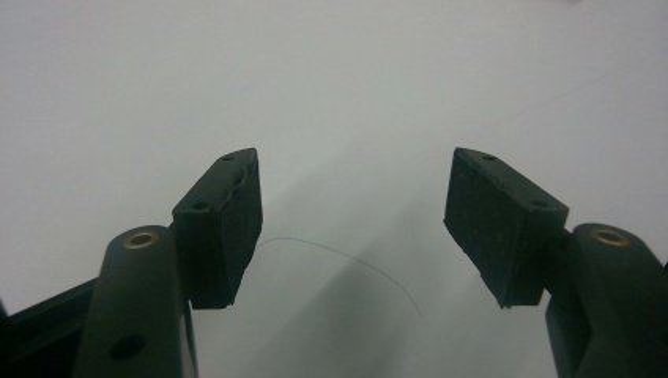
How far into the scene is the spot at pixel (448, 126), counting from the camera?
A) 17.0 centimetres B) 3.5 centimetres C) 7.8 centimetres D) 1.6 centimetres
A

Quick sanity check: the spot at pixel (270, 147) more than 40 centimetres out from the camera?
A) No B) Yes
A

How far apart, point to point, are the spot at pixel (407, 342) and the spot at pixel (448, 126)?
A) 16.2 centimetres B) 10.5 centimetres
B

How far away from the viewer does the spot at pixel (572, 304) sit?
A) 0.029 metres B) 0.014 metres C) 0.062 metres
C

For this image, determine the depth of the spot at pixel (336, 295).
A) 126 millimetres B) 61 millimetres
A

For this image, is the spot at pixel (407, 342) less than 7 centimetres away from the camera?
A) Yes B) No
B

